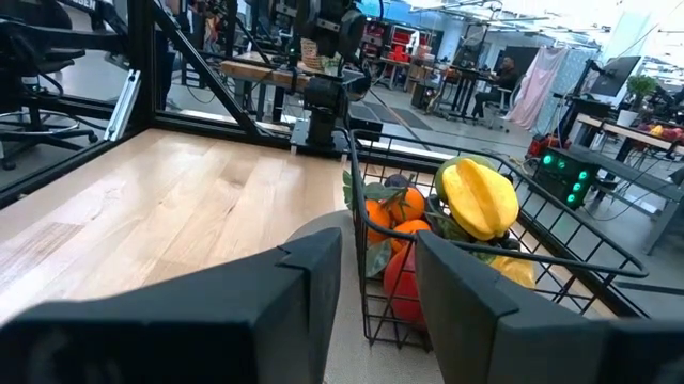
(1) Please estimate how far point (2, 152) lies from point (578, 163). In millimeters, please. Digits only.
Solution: 3767
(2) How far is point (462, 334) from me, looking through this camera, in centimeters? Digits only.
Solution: 6.8
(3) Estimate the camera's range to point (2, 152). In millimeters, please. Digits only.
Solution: 1699
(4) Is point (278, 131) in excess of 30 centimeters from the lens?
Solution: Yep
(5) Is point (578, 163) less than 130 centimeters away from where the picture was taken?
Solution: Nope
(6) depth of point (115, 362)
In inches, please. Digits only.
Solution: 1.5
